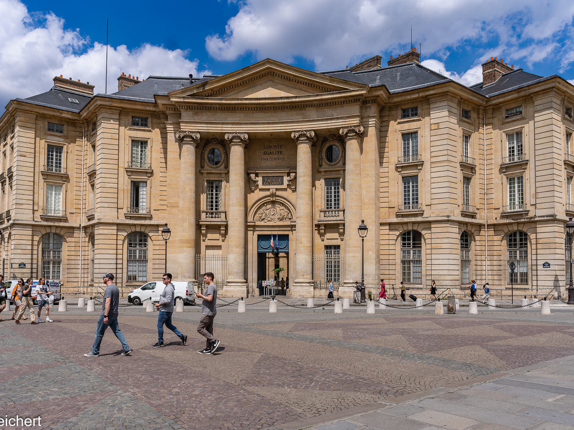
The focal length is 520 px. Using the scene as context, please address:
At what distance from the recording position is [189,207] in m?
37.4

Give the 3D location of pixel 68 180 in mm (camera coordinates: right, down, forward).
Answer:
(-17628, -2815, 42048)

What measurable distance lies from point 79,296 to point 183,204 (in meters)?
11.3

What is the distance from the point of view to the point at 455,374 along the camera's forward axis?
997 cm

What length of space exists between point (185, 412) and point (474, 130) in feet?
115

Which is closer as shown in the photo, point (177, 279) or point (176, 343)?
point (176, 343)

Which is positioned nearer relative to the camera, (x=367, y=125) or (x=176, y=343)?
(x=176, y=343)

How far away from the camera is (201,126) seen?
3802 cm

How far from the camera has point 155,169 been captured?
3967 cm

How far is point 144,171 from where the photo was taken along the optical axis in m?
39.4

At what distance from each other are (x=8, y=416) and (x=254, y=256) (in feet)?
107

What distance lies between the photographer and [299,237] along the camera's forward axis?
1448 inches

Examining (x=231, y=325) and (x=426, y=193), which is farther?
(x=426, y=193)

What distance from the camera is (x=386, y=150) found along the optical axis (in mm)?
37596

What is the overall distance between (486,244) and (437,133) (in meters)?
8.76

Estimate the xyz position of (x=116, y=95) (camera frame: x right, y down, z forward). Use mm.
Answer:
(-13225, -9271, 40427)

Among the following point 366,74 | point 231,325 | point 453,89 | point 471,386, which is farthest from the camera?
point 366,74

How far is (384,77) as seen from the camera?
1588 inches

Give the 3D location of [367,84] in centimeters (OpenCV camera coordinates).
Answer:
(594, -968, 3824)

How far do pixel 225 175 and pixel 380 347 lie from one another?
92.5 feet

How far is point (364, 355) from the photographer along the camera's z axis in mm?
12009

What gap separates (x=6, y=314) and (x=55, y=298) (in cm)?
997

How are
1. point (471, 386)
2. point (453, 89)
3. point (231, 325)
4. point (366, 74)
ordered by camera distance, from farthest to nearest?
1. point (366, 74)
2. point (453, 89)
3. point (231, 325)
4. point (471, 386)
